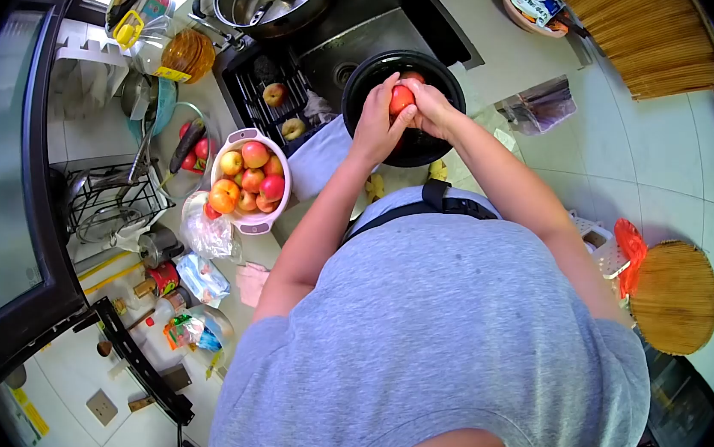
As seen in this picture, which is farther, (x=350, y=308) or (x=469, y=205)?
(x=469, y=205)

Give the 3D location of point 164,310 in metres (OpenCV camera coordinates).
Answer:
(-0.644, 0.290, 0.668)

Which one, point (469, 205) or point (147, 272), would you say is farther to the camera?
point (147, 272)

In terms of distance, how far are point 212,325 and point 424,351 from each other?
814 millimetres

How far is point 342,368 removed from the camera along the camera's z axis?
0.539ft

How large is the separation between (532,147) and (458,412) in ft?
4.59

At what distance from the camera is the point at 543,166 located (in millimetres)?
1107

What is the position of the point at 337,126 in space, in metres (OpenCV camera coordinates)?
(-0.046, -0.234, 0.609)

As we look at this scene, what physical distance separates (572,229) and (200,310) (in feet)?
3.25

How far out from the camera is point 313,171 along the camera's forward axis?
642 mm

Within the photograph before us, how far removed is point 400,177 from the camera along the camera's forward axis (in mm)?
1348

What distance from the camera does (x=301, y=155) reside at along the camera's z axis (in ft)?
2.09

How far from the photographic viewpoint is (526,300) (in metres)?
0.16

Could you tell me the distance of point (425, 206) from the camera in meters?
0.35

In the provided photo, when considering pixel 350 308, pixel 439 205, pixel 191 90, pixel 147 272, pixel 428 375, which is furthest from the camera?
pixel 147 272

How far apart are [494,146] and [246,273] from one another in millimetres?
722

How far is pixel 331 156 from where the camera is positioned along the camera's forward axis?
0.63 metres

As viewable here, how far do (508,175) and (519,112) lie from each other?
1.727 feet

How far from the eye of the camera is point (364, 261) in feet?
0.73

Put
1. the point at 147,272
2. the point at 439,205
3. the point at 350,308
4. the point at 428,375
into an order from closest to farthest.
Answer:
the point at 428,375, the point at 350,308, the point at 439,205, the point at 147,272

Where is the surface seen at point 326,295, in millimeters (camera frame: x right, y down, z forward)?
(-26, 61, 216)

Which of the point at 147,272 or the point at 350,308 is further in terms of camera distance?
the point at 147,272

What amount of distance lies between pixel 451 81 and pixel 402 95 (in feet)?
0.42
